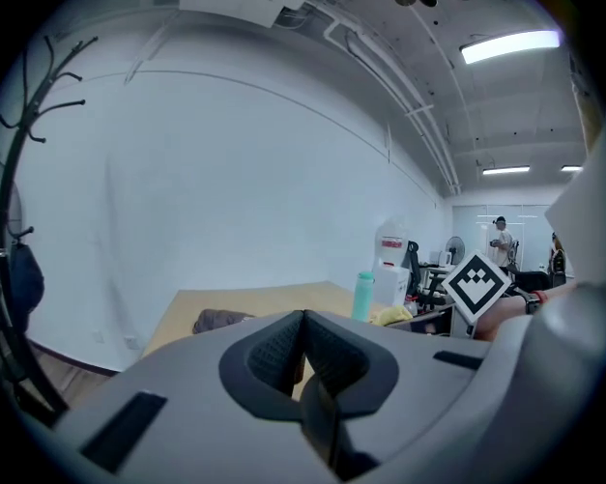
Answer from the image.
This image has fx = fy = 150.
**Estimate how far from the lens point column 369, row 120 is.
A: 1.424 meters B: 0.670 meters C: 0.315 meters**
A: 1.424 meters

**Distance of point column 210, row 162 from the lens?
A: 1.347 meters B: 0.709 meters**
B: 0.709 meters

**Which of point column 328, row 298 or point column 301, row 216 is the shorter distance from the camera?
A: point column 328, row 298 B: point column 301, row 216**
A: point column 328, row 298

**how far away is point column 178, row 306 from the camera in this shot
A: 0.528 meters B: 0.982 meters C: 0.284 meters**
A: 0.528 meters

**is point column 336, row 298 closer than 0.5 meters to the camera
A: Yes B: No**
B: No

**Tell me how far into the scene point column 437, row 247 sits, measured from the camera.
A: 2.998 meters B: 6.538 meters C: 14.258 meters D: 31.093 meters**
A: 2.998 meters

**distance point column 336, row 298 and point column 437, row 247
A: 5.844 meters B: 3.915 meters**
B: 3.915 meters

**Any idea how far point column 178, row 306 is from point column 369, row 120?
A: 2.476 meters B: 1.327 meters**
A: 2.476 meters

